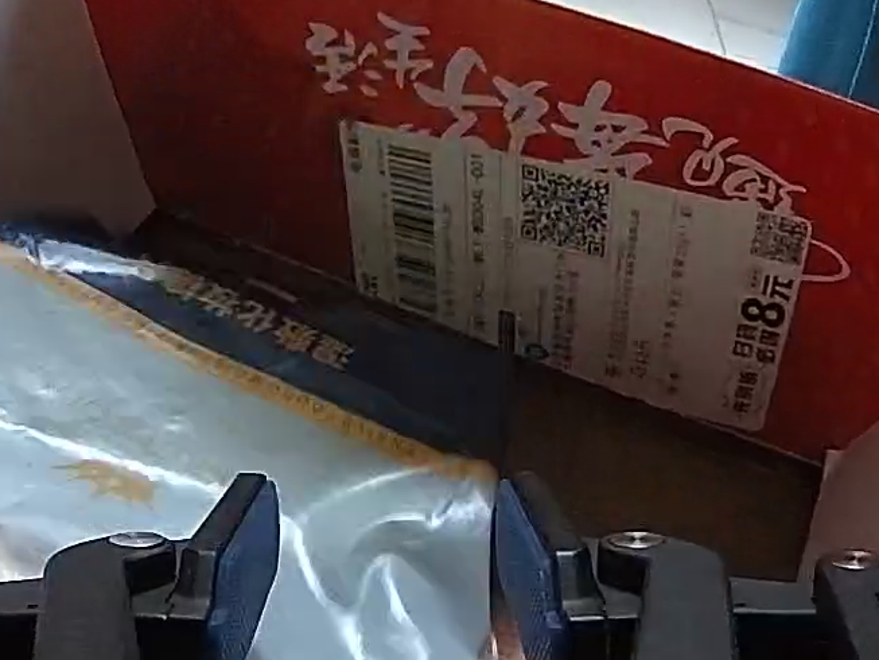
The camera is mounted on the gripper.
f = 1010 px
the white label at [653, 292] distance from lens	26.2 centimeters
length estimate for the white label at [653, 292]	12.9 centimeters
